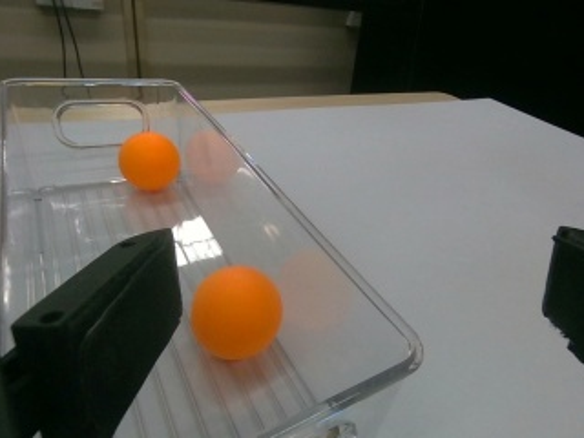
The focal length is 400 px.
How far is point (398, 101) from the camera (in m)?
0.649
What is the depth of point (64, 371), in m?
0.054
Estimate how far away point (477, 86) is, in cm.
120.9
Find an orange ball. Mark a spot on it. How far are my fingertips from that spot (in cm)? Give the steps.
Where the fingertips would meet: pixel (355, 245), depth ≈ 11.4 cm
Orange ball: pixel (236, 314), depth ≈ 15.9 cm
Ahead = object depth − fingertip depth = 15.9 − 11.4 = 4.5 cm
Right of the fingertips ≈ -4.4 cm
Down from the fingertips ≈ 3.1 cm
Straight-line distance = √(ahead² + right² + down²) = √(4.5² + (-4.4)² + 3.1²) = 7.0 cm
